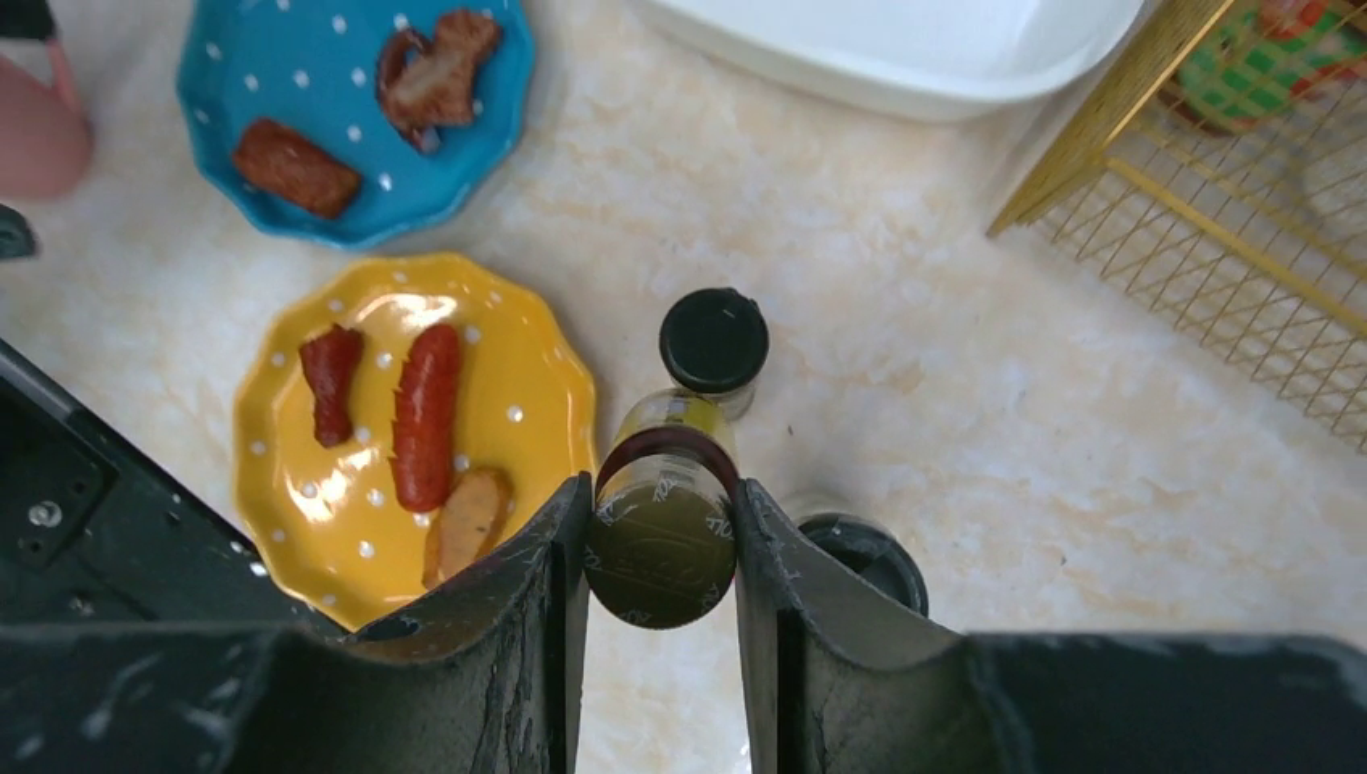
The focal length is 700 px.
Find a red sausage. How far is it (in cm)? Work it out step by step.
Location: (424, 399)
Edges: (418, 512), (431, 327)
Span in the image = √((431 − 418)² + (512 − 327)²) = 185 px
Physical span ≈ 9.1 cm
Depth = focal length × physical span / span in the image = 700 × 9.1 / 185 = 34.4 cm
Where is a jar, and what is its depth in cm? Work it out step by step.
Location: (714, 331)
Edges: (669, 313), (758, 372)
Span in the image = √((758 − 669)² + (372 − 313)²) = 107 px
Physical span ≈ 4.0 cm
Depth = focal length × physical span / span in the image = 700 × 4.0 / 107 = 26.2 cm
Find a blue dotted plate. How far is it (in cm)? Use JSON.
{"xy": [278, 57], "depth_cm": 38.6}
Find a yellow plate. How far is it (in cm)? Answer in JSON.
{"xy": [334, 532], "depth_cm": 36.6}
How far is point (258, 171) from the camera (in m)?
0.365
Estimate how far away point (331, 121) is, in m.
0.381
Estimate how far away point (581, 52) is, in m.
0.383
